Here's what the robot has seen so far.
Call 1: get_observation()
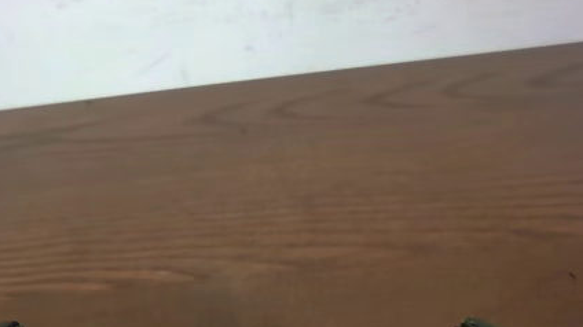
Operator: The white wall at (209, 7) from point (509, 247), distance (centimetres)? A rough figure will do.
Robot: ~41cm.
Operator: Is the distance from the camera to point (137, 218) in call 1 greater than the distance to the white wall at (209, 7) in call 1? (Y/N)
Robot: N.
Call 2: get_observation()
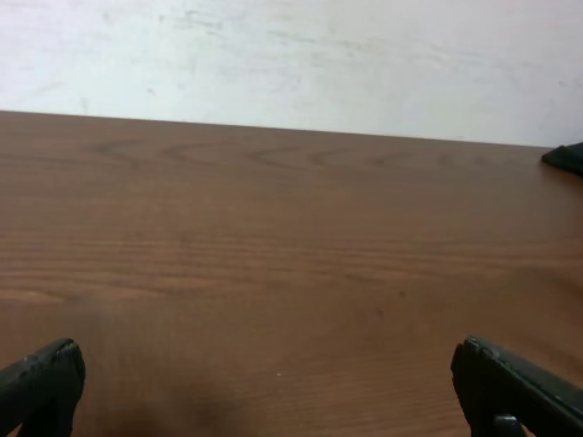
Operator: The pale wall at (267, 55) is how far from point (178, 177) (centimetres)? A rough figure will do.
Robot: ~23cm.
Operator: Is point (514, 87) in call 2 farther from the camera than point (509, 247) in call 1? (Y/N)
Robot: Y.
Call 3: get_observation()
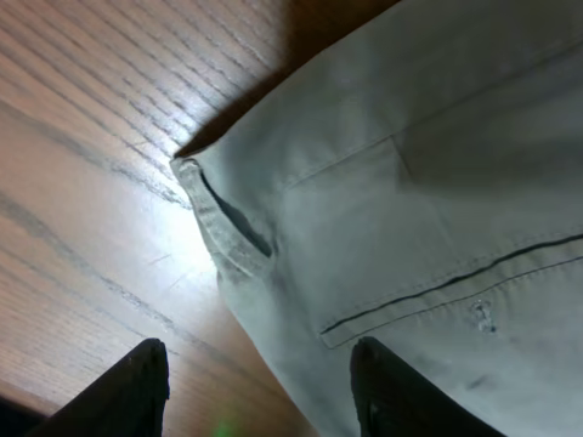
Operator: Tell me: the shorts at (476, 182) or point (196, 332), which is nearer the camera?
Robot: The shorts at (476, 182).
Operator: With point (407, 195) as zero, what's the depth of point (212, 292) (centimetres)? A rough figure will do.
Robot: ~3cm.
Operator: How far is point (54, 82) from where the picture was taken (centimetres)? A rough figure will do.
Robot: ~13cm.
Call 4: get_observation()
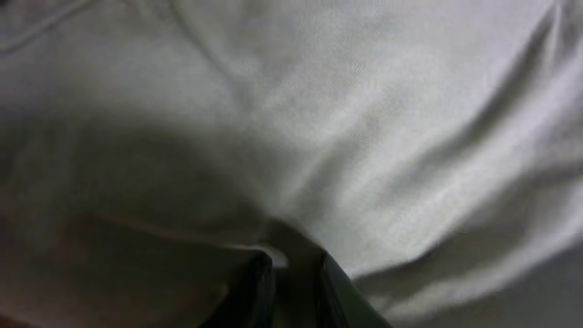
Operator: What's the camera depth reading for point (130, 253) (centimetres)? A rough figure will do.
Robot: ~9cm.
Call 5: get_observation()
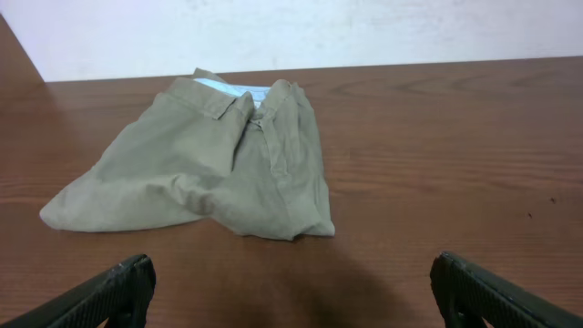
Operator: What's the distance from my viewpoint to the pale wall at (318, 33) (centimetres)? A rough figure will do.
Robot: ~55cm.
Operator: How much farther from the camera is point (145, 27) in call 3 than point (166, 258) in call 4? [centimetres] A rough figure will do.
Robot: 3cm.
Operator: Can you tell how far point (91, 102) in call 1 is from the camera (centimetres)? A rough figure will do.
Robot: ~57cm.
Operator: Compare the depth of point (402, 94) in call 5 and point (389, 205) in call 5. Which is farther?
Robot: Point (402, 94) in call 5.
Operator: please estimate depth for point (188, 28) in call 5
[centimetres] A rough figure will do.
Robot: ~55cm.
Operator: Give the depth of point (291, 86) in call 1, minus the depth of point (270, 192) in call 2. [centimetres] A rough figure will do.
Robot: 11cm.
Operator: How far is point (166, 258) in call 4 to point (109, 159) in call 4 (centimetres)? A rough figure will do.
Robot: ~3cm.
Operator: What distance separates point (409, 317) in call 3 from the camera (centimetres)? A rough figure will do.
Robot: ~19cm.
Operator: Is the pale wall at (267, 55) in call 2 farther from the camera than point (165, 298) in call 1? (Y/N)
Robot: Y.
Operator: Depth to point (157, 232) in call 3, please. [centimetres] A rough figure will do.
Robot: ~17cm.
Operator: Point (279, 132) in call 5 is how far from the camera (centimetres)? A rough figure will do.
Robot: ~35cm.
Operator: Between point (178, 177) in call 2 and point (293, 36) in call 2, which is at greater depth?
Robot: Point (293, 36) in call 2.
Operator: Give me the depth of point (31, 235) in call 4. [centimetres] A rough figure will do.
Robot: ~8cm.
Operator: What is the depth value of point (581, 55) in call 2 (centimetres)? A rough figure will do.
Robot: ~74cm.
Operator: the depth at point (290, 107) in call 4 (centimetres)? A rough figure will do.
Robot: ~10cm.
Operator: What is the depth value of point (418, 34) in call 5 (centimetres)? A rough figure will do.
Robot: ~55cm.
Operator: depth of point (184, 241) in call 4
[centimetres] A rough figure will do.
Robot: ~9cm.
